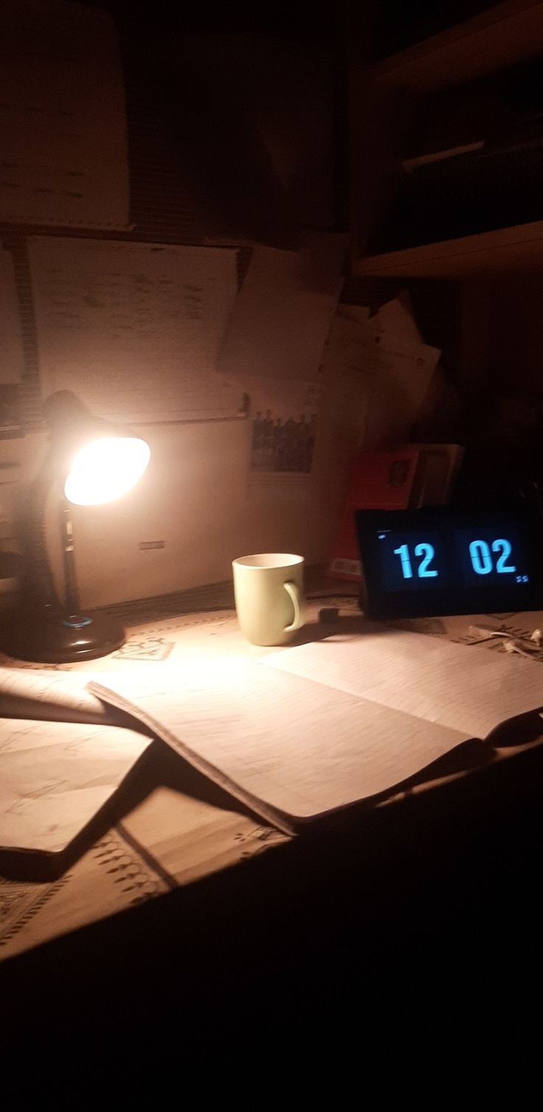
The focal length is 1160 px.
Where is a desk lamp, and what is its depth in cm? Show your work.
Location: (83, 484)
Endpoints: (50, 662), (88, 411)
Apparent span = √((88 - 50)² + (662 - 411)²) = 254 px
Physical span ≈ 28.7 cm
Distance = focal length · physical span / apparent span = 1160 · 28.7 / 254 = 131.1 cm
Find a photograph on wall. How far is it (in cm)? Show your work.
Location: (282, 436)
Endpoints: (279, 497), (284, 380)
Apparent span = √((284 - 279)² + (497 - 380)²) = 117 px
Physical span ≈ 15.9 cm
Distance = focal length · physical span / apparent span = 1160 · 15.9 / 117 = 157.6 cm
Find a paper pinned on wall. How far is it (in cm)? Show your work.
Location: (135, 327)
Endpoints: (32, 269), (242, 391)
Apparent span = √((242 - 32)² + (391 - 269)²) = 243 px
Physical span ≈ 29.8 cm
Distance = focal length · physical span / apparent span = 1160 · 29.8 / 243 = 142.3 cm
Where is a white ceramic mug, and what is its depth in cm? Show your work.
Location: (269, 596)
Endpoints: (267, 553), (271, 644)
Apparent span = √((271 - 267)² + (644 - 553)²) = 91 px
Physical span ≈ 10.4 cm
Distance = focal length · physical span / apparent span = 1160 · 10.4 / 91 = 132.6 cm
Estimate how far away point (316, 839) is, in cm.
93.7
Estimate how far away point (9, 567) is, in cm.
137.1
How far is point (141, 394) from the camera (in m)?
1.44
